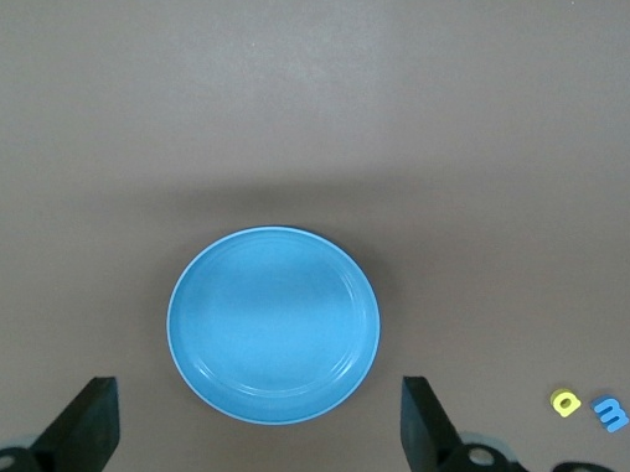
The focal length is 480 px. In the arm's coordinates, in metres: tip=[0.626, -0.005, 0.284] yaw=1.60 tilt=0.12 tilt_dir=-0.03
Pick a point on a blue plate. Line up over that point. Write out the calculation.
Blue plate: pixel (273, 325)
Going straight down, the gripper lands at: (282, 206)
Gap right in the picture ≈ -0.011 m
Gap up in the picture ≈ -0.115 m
Picture right, in the arm's axes = (cos(yaw), sin(yaw)) = (cos(1.60), sin(1.60)) = (-0.029, 1.000)
Picture up, in the arm's axes = (-sin(yaw), cos(yaw)) = (-1.000, -0.029)
Move = gap right × picture right + gap up × picture up = -0.011 × (-0.029, 1.000) + (-0.115) × (-1.000, -0.029) = (0.115, -0.008) m
Goal = tip + move = (0.626, -0.005) + (0.115, -0.008) = (0.741, -0.013) m
Distance to move = √(0.115² + (-0.008)²) = 0.115 m
Lined up before the move (within 0.02 m)? 0.115 ≥ 0.02, so no
